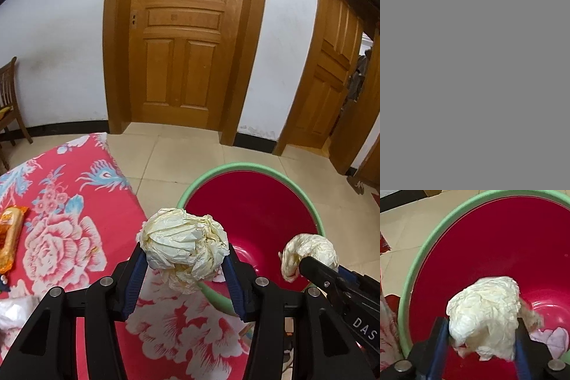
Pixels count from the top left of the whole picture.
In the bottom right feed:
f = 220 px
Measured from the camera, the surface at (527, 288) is 415mm away.
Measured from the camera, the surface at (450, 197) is 1353mm away.
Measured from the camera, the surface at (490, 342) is 108mm away.
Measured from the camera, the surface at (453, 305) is 120mm away.
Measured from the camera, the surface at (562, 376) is 71mm away.
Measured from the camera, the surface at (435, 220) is 1275mm away.
